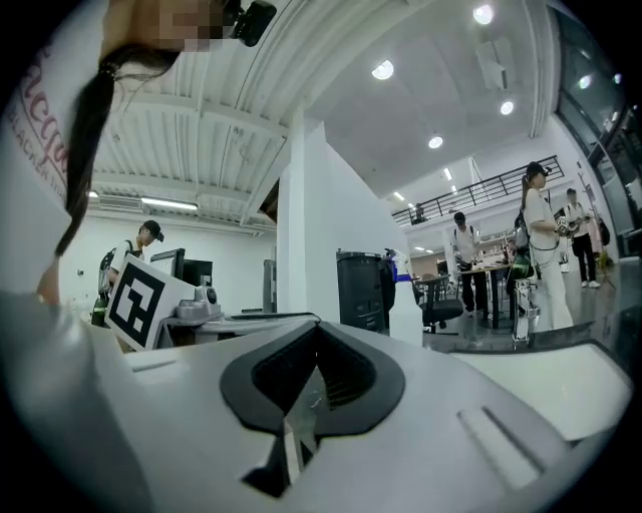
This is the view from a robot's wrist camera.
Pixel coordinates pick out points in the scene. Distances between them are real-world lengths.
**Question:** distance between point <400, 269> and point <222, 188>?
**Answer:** around 10.1 ft

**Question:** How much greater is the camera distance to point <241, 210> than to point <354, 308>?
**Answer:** around 7.0 ft

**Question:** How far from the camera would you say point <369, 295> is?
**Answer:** around 4.0 ft

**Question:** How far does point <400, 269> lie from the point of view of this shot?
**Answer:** around 1.1 ft

